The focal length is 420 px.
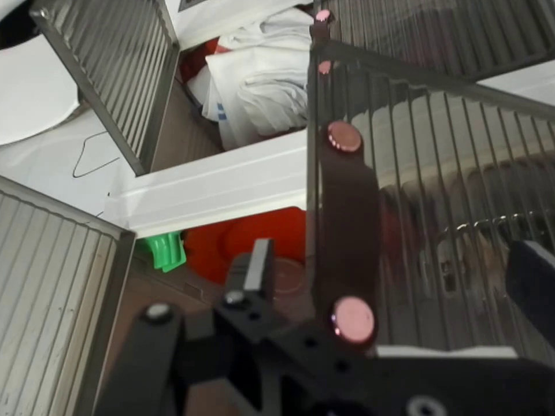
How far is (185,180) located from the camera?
42.1 centimetres

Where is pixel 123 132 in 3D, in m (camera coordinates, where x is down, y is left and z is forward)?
(-0.072, 0.146, 0.418)

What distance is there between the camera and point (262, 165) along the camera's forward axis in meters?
0.38

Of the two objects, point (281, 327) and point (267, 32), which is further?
point (267, 32)

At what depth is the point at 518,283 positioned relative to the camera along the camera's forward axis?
148 mm

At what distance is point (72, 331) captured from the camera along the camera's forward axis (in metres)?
0.38

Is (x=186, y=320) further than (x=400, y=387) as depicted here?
Yes

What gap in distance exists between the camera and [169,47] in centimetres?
56.0

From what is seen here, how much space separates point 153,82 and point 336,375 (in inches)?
18.98

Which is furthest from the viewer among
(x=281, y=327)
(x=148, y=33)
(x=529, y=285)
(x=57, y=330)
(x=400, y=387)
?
(x=148, y=33)

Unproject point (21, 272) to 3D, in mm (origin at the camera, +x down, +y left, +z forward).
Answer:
(51, 202, 352)

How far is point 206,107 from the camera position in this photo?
0.58 m

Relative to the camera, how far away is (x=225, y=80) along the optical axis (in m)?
0.54

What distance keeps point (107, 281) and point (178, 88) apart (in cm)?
28.4

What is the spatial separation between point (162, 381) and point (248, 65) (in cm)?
48.8

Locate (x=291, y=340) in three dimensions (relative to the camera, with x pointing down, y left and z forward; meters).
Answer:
(0.029, -0.003, 0.092)

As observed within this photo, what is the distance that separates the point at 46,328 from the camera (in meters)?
0.36

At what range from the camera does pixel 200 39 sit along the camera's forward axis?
1.823ft

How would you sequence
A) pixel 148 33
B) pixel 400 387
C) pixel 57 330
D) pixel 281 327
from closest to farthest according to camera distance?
pixel 400 387
pixel 281 327
pixel 57 330
pixel 148 33

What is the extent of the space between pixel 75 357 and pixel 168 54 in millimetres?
371

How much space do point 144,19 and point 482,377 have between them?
0.50 metres

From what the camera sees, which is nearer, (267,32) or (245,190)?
(245,190)
